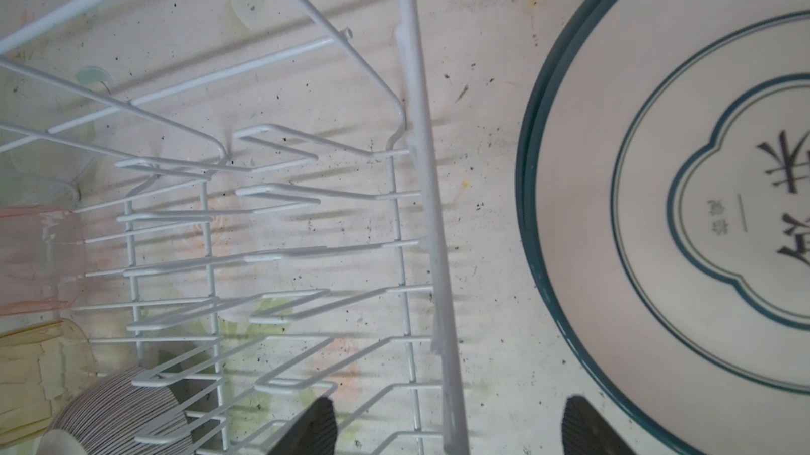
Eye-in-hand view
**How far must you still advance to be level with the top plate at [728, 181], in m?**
0.064 m.

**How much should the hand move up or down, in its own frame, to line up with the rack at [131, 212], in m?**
0.036 m down.

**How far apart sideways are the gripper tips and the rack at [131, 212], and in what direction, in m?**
0.271 m left.

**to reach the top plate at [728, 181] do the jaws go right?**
Yes.

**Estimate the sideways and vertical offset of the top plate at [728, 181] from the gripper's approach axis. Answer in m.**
0.113 m right / 0.041 m up.

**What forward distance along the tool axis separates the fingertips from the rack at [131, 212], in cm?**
20.7 cm.

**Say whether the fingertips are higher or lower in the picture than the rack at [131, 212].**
Lower.

